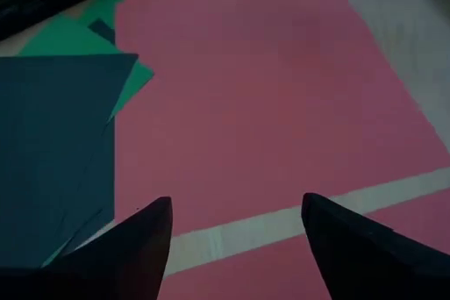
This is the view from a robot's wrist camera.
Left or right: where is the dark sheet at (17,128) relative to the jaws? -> My answer: left.
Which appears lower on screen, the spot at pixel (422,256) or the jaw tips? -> In the camera image, the spot at pixel (422,256) appears lower than the jaw tips.
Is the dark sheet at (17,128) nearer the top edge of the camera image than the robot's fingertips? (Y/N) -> Y.
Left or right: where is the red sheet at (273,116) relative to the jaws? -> My answer: right.
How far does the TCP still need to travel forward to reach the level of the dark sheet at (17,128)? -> It's 21.1 centimeters.
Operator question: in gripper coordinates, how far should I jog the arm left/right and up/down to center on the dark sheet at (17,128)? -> Move the gripper 22.4 centimeters to the left and 2.5 centimeters down.
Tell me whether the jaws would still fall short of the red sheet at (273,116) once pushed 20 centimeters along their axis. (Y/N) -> N
